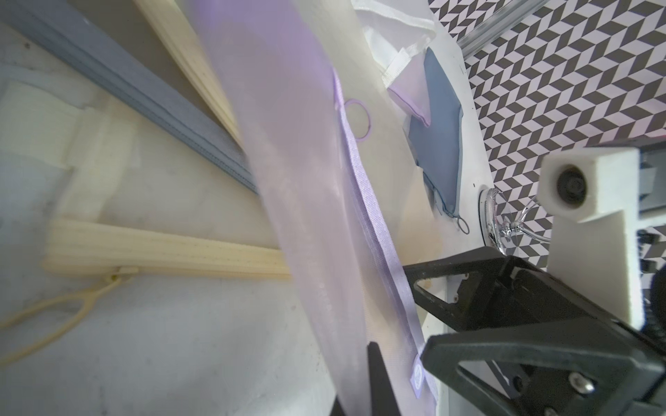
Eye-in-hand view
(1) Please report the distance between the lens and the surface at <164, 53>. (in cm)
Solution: 9.6
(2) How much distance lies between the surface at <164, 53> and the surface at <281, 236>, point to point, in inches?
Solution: 3.5
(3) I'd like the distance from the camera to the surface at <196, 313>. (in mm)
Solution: 96
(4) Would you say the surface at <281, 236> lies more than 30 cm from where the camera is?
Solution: No.
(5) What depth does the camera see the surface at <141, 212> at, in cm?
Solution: 8.7
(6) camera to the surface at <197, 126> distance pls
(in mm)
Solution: 97
